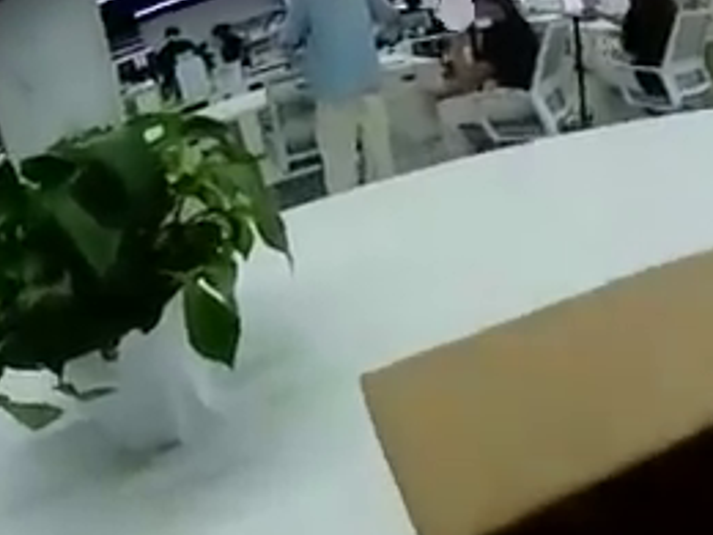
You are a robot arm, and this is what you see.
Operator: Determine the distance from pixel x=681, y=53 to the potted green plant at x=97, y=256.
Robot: 9.9 feet.
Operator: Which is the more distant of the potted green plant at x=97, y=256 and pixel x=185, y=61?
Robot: Pixel x=185, y=61.
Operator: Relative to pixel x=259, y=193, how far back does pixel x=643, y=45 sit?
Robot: 6.8 feet.
